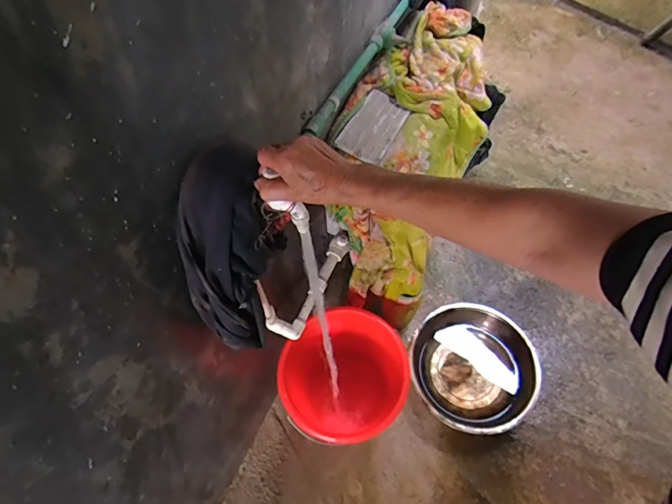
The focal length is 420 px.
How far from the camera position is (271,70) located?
1.957 feet

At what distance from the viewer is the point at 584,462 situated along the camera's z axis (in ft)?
3.68

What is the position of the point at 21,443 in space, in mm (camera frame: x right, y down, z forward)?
(-315, 192, 423)

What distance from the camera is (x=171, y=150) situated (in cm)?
46.9

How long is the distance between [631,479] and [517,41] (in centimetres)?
201.5

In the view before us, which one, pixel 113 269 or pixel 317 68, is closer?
pixel 113 269

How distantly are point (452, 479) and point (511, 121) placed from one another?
4.754 feet

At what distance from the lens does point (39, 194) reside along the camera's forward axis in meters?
0.34

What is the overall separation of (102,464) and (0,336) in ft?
0.98

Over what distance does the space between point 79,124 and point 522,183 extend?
5.183ft

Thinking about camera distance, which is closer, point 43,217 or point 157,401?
point 43,217

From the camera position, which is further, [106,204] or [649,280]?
[106,204]

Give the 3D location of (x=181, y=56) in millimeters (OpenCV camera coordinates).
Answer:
(-158, -200, 432)

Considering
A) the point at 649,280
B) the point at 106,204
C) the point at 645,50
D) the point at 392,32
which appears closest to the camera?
the point at 649,280

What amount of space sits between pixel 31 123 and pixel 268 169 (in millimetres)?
216

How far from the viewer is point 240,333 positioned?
626 mm

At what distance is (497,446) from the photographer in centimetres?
115.8

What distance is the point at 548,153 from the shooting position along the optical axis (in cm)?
171.6

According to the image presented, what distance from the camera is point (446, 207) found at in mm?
349

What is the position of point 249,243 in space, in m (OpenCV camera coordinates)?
(-0.104, -0.011, 0.509)

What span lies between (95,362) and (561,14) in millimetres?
2689

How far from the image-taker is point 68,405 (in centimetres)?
46.3

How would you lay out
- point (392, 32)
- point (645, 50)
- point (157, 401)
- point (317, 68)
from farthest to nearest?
point (645, 50) > point (392, 32) > point (317, 68) > point (157, 401)
